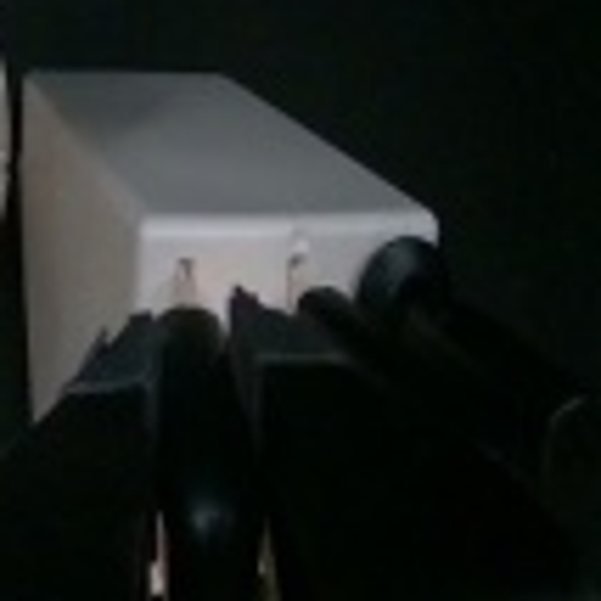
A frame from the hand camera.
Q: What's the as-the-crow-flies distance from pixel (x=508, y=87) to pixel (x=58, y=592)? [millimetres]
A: Around 342 mm, point to point.
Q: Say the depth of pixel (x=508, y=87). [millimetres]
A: 387 mm or so.
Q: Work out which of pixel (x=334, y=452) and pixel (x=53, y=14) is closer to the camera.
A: Pixel (x=334, y=452), I think.
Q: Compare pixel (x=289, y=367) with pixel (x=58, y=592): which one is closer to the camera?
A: The closer one is pixel (x=58, y=592).
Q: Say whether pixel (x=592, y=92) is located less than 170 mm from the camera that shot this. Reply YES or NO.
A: NO
